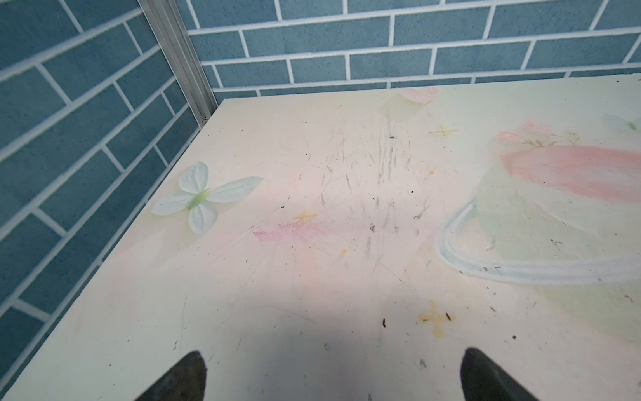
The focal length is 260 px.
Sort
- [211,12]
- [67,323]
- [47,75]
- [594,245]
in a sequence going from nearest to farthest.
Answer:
[594,245] → [67,323] → [47,75] → [211,12]

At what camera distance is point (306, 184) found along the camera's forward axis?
0.939 feet

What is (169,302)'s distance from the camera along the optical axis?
0.215m

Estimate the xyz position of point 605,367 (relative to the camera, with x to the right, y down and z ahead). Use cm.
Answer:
(16.6, 9.0, 14.2)

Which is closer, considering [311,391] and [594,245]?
[311,391]

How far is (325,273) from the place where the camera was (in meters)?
0.210

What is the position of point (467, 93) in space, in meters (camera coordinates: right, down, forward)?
(0.207, -0.138, 0.361)

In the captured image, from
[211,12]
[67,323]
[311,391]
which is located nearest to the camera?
[311,391]

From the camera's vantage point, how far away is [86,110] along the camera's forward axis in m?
0.318

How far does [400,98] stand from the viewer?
0.379m

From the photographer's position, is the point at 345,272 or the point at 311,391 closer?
the point at 311,391

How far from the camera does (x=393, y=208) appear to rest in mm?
245

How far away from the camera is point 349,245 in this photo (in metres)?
0.224

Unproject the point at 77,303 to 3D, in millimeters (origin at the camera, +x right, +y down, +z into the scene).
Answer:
(-206, 82, 228)

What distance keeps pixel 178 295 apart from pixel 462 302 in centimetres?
22.1

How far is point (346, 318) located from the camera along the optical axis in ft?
0.601

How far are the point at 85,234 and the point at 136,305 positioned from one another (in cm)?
15.7

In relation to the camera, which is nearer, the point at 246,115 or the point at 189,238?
the point at 189,238

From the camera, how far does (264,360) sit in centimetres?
17.4

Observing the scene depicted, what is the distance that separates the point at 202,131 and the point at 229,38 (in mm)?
137

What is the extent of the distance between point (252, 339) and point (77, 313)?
0.159 meters

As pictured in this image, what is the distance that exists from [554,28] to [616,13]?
0.202ft

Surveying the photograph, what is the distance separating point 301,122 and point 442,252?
0.251 meters
